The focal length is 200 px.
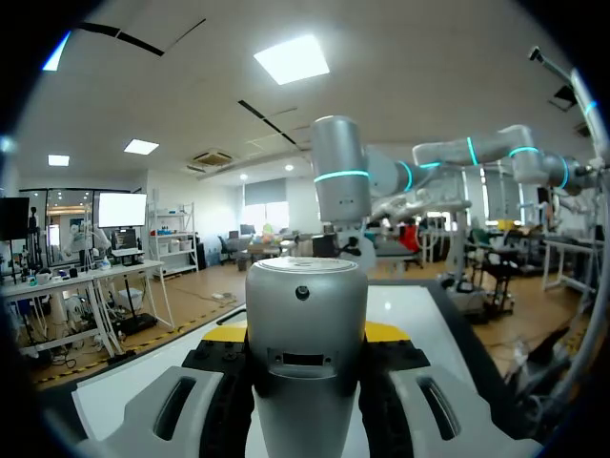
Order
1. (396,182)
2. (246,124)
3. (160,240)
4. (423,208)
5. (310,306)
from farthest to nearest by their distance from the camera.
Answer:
1. (160,240)
2. (246,124)
3. (423,208)
4. (396,182)
5. (310,306)

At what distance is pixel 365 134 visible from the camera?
3248mm

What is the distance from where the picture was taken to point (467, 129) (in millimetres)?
2380

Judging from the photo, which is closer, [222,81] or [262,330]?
[262,330]

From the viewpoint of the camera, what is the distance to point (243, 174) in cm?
504.7

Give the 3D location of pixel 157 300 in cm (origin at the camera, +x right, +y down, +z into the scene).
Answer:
(-236.9, 99.9, 237.6)

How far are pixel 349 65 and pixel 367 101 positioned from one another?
0.80m

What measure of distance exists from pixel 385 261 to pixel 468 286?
1.10m

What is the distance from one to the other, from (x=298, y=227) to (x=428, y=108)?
13.389ft

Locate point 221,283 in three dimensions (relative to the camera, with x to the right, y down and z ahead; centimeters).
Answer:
(-167.6, 91.0, 351.4)

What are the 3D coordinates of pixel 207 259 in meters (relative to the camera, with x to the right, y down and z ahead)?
(-2.852, 0.642, 5.098)

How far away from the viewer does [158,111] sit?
66.17 inches

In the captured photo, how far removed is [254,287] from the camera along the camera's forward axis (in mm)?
75

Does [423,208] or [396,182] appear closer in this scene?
[396,182]

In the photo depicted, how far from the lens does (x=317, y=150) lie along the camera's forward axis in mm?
321

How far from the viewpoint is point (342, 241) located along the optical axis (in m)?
0.33

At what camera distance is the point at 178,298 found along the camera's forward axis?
2589mm

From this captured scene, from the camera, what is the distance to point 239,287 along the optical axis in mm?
3274

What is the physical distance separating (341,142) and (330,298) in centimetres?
29.9

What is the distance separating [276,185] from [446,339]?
5442 millimetres

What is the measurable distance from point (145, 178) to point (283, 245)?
3.99 meters

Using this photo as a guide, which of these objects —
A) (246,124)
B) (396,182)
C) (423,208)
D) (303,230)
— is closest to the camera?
(396,182)

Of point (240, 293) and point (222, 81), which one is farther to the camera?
point (240, 293)
